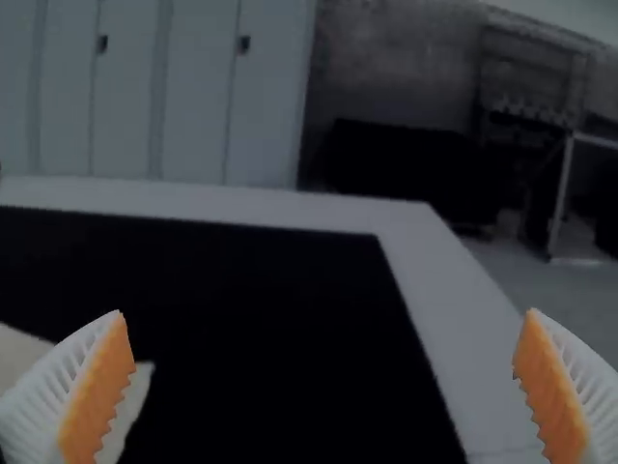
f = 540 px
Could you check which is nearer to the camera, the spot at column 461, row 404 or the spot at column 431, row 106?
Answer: Closer: the spot at column 461, row 404
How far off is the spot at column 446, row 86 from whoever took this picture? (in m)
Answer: I'd estimate 3.98 m.
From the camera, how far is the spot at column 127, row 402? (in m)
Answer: About 0.43 m from the camera.
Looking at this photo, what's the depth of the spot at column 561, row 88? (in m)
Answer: I'd say 3.97 m.
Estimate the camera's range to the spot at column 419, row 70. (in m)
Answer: That's 3.92 m.
